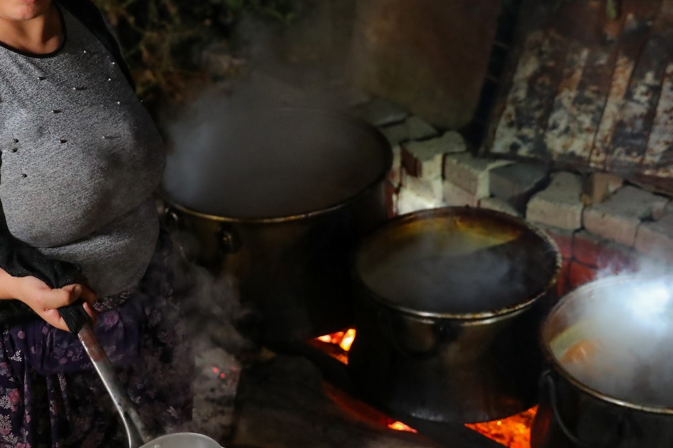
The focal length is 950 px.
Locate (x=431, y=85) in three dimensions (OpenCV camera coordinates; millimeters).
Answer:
(466, -681, 4633)

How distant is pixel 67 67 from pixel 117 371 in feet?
3.22

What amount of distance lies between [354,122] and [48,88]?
2.09 metres

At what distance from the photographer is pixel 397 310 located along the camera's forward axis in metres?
3.49

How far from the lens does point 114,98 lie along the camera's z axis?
8.53 ft

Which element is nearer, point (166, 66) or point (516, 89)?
point (516, 89)

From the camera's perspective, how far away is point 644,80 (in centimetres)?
402

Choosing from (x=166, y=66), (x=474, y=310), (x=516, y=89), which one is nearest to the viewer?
(x=474, y=310)

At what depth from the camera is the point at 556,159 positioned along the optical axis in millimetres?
4135

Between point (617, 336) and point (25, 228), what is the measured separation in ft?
7.52

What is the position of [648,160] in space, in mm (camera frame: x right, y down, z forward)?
(1276, -264, 3950)

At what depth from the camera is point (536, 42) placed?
432 cm

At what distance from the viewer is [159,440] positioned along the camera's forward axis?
274 centimetres

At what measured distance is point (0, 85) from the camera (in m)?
2.36

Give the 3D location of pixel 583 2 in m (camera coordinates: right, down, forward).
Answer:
(1.09, -0.98, 4.19)

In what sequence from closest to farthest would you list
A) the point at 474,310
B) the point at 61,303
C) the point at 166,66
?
the point at 61,303
the point at 474,310
the point at 166,66

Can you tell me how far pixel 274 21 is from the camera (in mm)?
5515

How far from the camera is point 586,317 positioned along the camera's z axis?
12.0 ft

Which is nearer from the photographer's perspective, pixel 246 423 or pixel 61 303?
pixel 61 303

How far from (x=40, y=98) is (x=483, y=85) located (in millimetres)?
2681

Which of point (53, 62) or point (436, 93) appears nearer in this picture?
point (53, 62)

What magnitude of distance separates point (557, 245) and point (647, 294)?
525 mm

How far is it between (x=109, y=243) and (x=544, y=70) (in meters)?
2.37
